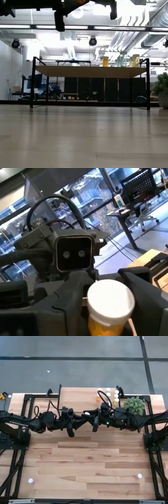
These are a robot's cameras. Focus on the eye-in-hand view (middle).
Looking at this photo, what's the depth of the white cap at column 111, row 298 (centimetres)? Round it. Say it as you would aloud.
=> eight centimetres
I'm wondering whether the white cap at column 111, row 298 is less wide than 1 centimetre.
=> no
